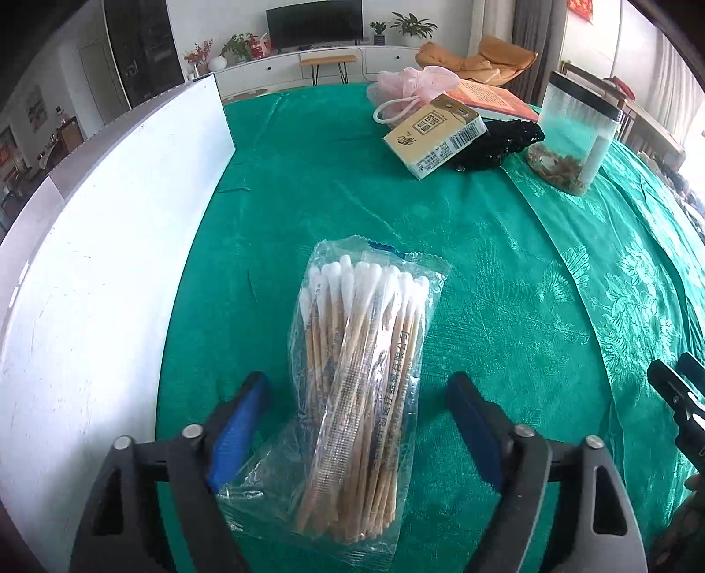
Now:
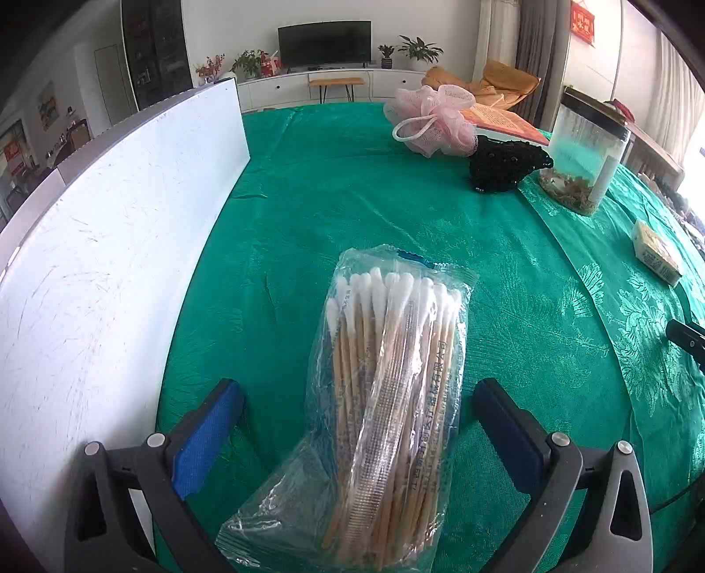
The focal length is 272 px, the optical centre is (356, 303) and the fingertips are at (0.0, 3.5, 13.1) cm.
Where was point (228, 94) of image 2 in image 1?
[208, 92]
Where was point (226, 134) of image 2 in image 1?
[209, 132]
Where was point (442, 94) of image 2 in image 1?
[426, 76]
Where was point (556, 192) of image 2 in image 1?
[544, 172]
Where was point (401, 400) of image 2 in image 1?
[362, 388]
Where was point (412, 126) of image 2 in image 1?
[393, 108]
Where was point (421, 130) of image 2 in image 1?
[402, 112]
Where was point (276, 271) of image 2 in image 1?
[258, 265]
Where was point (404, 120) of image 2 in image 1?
[385, 102]
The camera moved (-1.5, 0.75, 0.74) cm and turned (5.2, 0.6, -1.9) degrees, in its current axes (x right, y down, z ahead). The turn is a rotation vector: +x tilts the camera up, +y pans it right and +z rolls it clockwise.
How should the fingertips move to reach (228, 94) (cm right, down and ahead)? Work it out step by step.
Same point in image 1: (208, 92)
Lens distortion: too large to triangulate
Estimated depth ≈ 16.5 cm
Right of the camera ≈ -11.2 cm
Down from the camera ≈ -18.3 cm
From the fingertips = (right, down, depth) - fingertips = (-11.2, -18.3, 16.5) - (0.0, 3.5, 13.1) = (-11.2, -21.8, 3.4) cm
Between the fingers? no
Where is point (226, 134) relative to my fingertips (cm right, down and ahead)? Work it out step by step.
Same point in image 1: (209, 132)
Lens distortion: too large to triangulate
Estimated depth ≈ 18.1 cm
Right of the camera ≈ -11.2 cm
Down from the camera ≈ -14.5 cm
From the fingertips = (right, down, depth) - fingertips = (-11.2, -14.5, 18.1) - (0.0, 3.5, 13.1) = (-11.2, -18.0, 5.0) cm
Between the fingers? no
